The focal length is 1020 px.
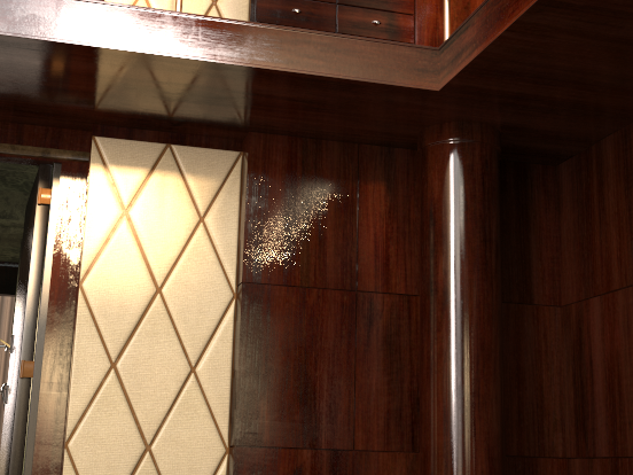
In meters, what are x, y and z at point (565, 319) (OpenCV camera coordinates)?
(1.02, 0.33, 4.18)

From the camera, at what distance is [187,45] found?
11.0 feet

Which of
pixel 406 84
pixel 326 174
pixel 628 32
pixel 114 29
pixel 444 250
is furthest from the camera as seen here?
pixel 326 174

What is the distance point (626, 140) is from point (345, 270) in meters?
1.18

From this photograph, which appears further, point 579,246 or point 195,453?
point 579,246

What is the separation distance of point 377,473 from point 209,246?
108cm

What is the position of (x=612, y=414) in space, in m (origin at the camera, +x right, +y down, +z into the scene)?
(1.10, 0.65, 3.80)

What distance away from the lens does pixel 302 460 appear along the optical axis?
12.5ft

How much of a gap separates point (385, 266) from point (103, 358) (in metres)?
1.15

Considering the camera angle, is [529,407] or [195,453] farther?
[529,407]

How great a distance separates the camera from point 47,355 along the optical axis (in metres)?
3.87

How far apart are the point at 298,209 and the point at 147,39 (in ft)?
3.32

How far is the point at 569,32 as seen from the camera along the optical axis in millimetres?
3059

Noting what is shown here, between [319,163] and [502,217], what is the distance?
0.81m

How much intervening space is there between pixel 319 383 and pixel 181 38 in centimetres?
141

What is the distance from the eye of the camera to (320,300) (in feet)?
13.0

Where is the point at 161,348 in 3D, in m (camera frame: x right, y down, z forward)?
(-0.59, 0.42, 3.85)

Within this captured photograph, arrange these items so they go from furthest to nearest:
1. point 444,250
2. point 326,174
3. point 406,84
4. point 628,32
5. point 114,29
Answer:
1. point 326,174
2. point 444,250
3. point 406,84
4. point 114,29
5. point 628,32

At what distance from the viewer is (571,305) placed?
414cm

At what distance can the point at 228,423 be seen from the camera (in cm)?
386

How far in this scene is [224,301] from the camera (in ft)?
13.0

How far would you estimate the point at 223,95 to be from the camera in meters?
3.66

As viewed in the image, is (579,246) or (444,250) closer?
(444,250)
